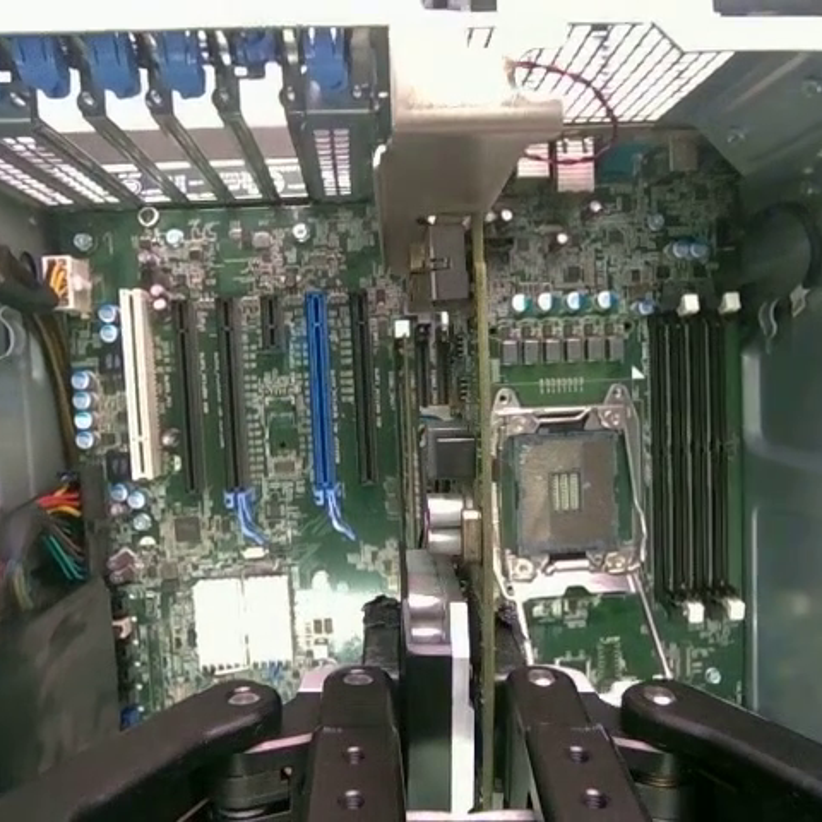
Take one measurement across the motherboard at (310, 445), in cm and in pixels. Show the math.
Actual size ≈ 31.5 cm
Edges: (81, 451), (737, 435)
Apparent size = sqrt((737 - 81)^2 + (451 - 435)^2) = 656 px
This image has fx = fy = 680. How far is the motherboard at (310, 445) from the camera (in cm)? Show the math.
Distance from the camera = focal length * actual size / apparent size = 680 * 31.5 / 656 = 32.7 cm
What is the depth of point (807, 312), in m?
0.282
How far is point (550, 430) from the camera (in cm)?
32.5
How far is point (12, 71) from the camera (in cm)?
19.8
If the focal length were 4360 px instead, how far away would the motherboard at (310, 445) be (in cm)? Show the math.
Distance from the camera = focal length * actual size / apparent size = 4360 * 31.5 / 656 = 209.4 cm
